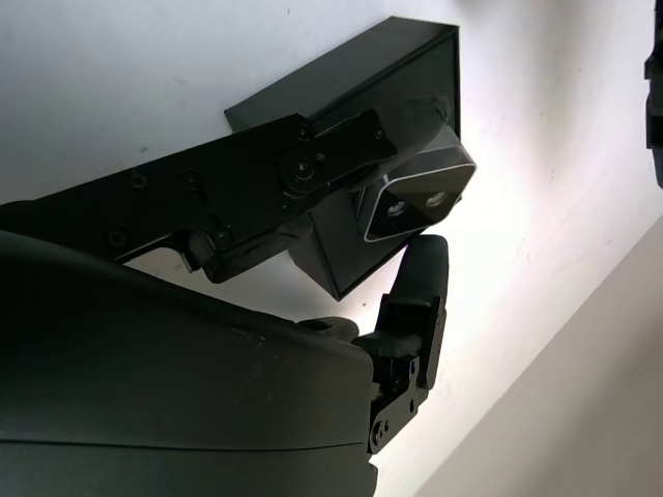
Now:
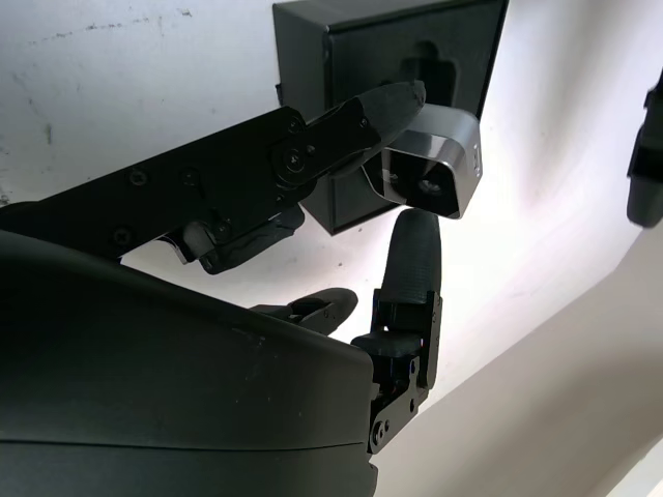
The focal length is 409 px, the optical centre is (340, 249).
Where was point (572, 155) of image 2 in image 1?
[581, 123]
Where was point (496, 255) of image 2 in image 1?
[526, 240]
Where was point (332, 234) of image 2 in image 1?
[338, 300]
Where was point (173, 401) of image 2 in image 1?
on the gripper
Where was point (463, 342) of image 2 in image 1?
[515, 328]
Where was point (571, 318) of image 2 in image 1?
[629, 267]
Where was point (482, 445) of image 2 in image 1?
[563, 420]
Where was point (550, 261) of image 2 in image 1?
[588, 226]
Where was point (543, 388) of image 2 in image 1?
[615, 347]
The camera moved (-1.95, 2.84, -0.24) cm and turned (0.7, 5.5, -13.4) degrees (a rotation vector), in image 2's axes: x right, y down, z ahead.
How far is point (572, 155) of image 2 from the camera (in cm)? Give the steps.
In image 1: (581, 123)
Lens distortion: small
With the camera's turn undone = (581, 123) rotated by (-0.7, -5.5, 13.4) degrees = (551, 186)
Disparity in y = 186 - 155 = 31 px
Pixels from centre = 186 - 249 = -63 px
Depth = (focal length * move down - pixels from centre * move ahead) / disparity = (409 * 2.84 - (-63) * (-0.24)) / 31 = (1161.56 - 15.12) / 31 = 1146.44 / 31 = 37.0 cm
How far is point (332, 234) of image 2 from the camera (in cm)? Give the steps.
In image 1: (338, 300)
Lens distortion: small
With the camera's turn undone = (338, 300) rotated by (-0.7, -5.5, 13.4) degrees = (286, 299)
Disparity in y = 299 - 234 = 65 px
Pixels from centre = 299 - 249 = 50 px
Depth = (focal length * move down - pixels from centre * move ahead) / disparity = (409 * 2.84 - 50 * (-0.24)) / 65 = (1161.56 - (-12)) / 65 = 1173.56 / 65 = 18.1 cm
